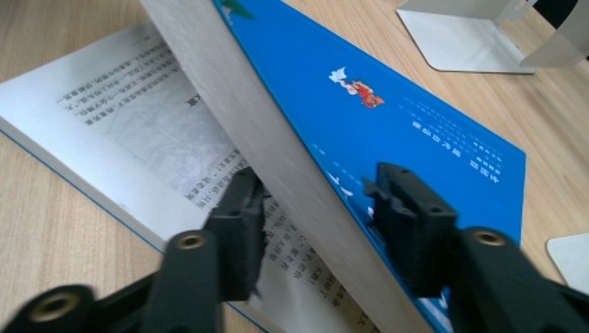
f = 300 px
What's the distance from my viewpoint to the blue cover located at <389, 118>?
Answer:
16.3 centimeters
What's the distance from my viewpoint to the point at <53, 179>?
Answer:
13.9 centimeters
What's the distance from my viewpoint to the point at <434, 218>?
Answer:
6.7 centimeters
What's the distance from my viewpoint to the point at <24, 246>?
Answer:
12.3 centimeters
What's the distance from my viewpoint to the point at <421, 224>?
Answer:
6.9 centimeters
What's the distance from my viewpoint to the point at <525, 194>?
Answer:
21.1 centimeters
